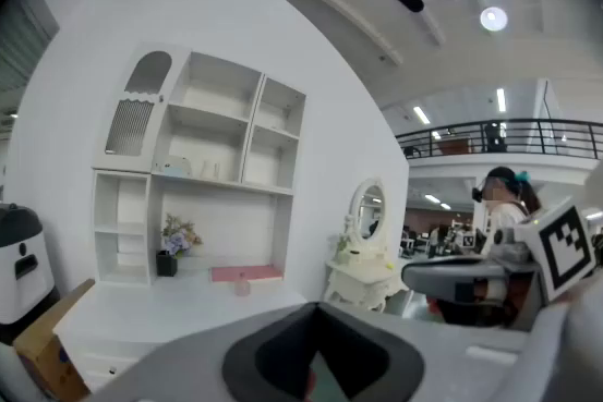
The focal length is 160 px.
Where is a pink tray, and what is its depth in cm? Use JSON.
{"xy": [256, 271], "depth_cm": 94.9}
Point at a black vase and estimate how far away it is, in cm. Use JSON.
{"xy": [167, 264], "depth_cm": 67.8}
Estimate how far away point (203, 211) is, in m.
0.848
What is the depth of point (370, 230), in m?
1.574
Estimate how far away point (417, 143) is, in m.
2.621
